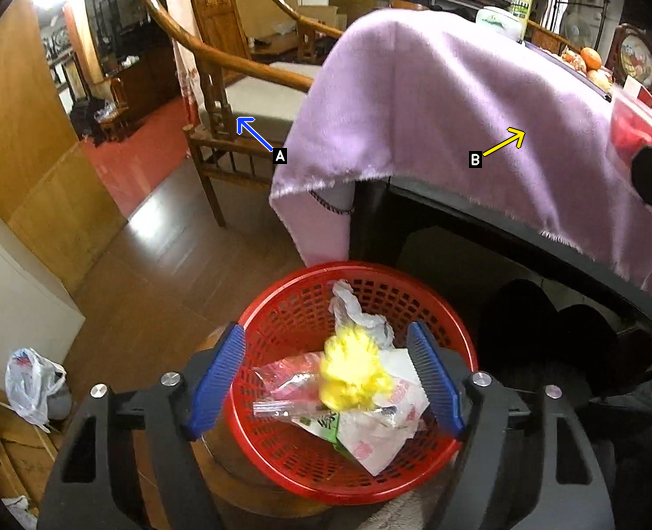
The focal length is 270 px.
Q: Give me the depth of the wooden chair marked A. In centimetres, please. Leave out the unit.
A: 57.8
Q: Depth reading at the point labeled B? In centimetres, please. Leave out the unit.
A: 9.8
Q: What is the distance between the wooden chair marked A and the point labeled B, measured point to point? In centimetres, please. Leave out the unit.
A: 64.7
